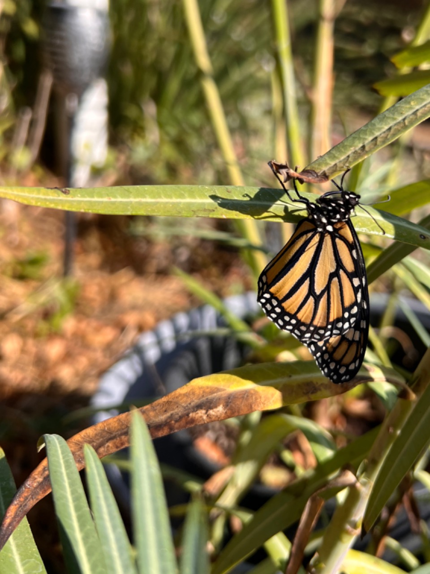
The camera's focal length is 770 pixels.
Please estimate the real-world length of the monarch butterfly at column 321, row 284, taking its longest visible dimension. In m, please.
0.064 m
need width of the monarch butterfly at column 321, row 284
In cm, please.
3.4 cm
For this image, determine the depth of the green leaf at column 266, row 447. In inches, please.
11.4 in
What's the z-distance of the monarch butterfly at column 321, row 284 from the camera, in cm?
24.6 cm
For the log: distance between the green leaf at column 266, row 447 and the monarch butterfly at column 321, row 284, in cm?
7.5 cm
